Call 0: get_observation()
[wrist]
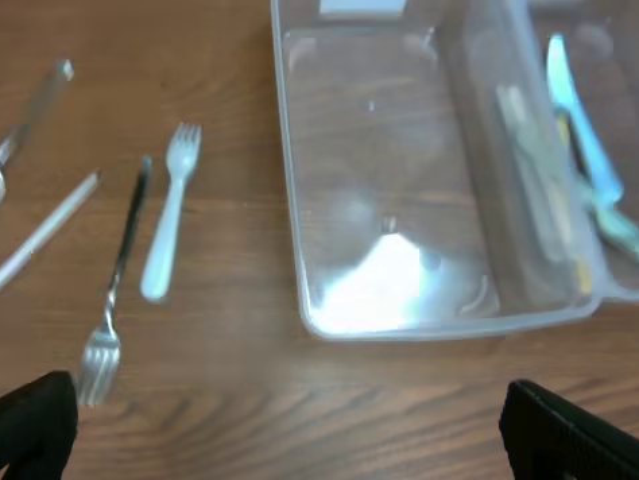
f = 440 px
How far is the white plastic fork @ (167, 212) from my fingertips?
293 mm

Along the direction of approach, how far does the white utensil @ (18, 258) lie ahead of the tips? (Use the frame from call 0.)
233 mm

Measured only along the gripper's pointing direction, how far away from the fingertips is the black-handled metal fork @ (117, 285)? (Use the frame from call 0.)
223 mm

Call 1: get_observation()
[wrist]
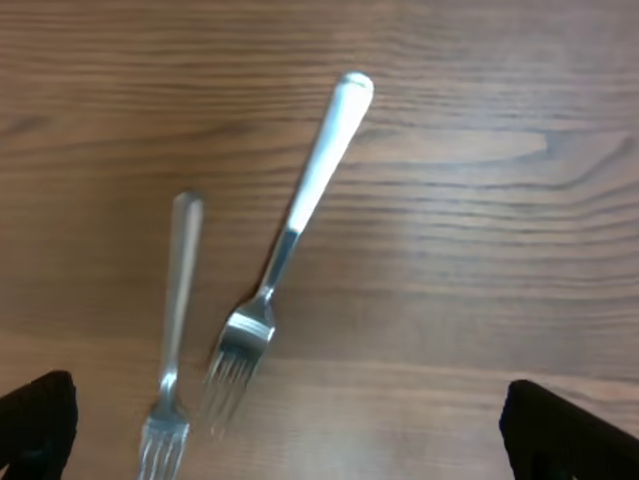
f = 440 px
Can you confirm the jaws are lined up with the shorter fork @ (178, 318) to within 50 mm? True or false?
false

